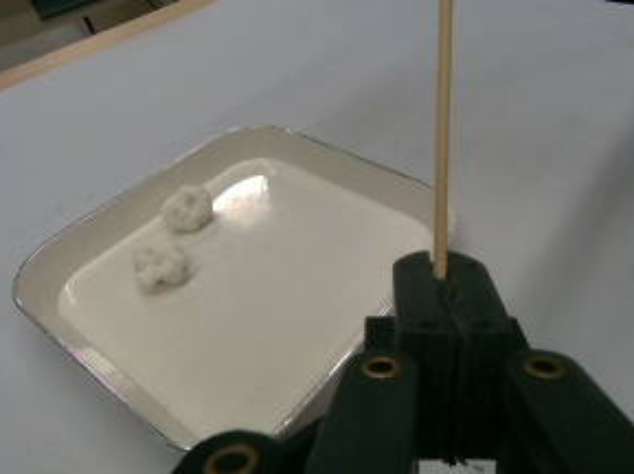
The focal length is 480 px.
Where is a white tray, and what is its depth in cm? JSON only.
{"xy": [216, 352], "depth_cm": 18.9}
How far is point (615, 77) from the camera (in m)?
0.326
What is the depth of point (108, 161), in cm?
28.7
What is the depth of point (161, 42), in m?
0.406
